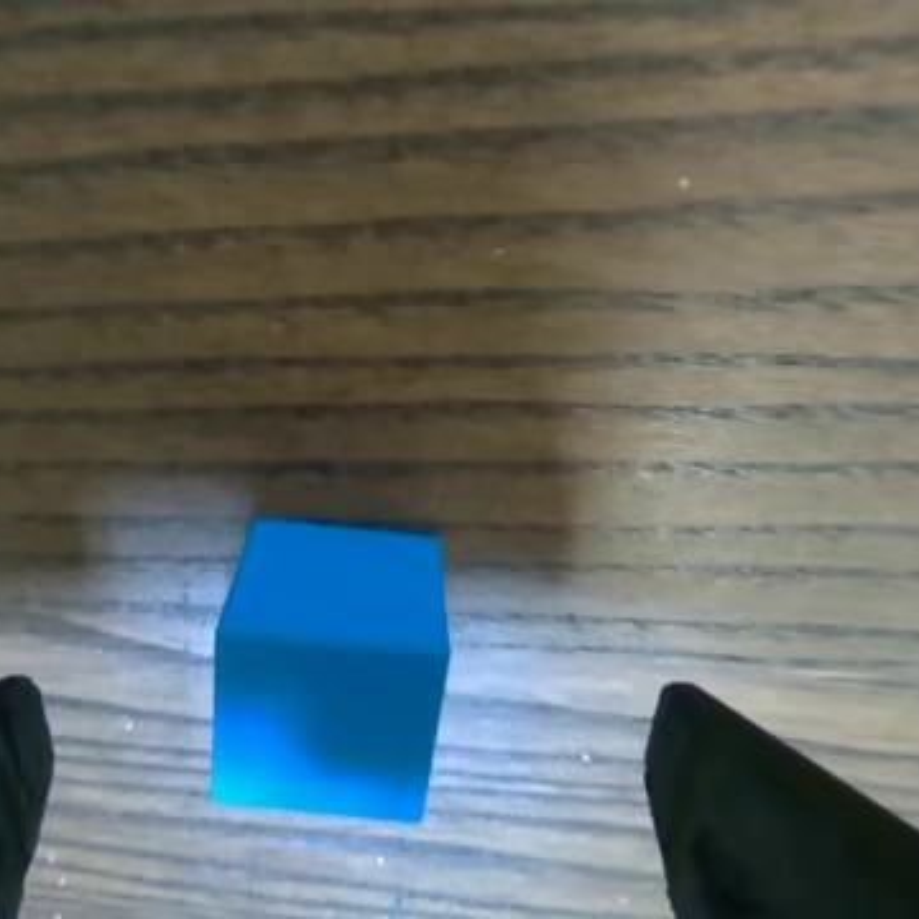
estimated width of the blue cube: 0.026 m.
